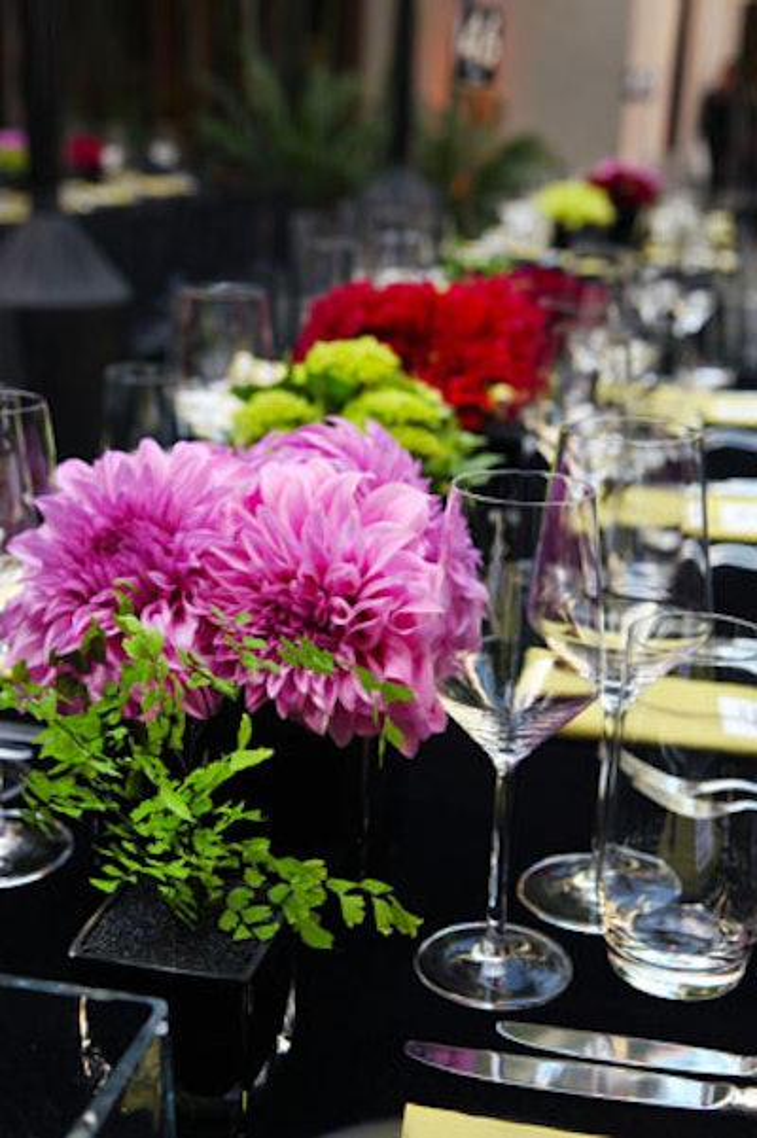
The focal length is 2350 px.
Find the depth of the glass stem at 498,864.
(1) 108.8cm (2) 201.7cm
1

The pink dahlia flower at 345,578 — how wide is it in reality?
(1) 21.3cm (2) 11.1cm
2

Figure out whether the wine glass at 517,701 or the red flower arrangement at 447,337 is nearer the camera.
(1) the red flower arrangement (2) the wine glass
2

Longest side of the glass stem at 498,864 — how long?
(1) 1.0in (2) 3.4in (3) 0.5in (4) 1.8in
2

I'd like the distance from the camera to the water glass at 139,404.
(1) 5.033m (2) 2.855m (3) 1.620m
3

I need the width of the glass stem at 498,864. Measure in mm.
9mm.

